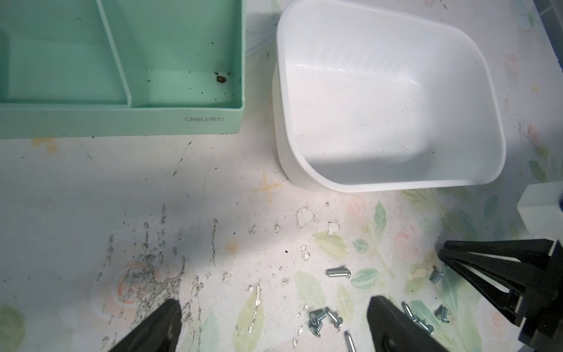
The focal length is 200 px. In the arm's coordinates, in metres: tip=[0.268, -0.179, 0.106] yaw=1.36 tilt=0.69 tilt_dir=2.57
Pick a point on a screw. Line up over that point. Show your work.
Screw: pixel (339, 272)
Spot straight below the gripper: (247, 261)
Gap right in the image ≈ 0.095 m
Gap up in the image ≈ -0.014 m
Image right, in the arm's axes = (cos(yaw), sin(yaw)) = (cos(1.36), sin(1.36)) = (0.209, 0.978)
Image up, in the arm's axes = (-sin(yaw), cos(yaw)) = (-0.978, 0.209)
Move = gap right × image right + gap up × image up = 0.095 × (0.209, 0.978) + (-0.014) × (-0.978, 0.209) = (0.034, 0.090) m
Goal = tip + move = (0.268, -0.179) + (0.034, 0.090) = (0.302, -0.089) m
Length of the move = √(0.034² + 0.090²) = 0.096 m
Already lined up (within 0.02 m)? 0.096 ≥ 0.02, so no
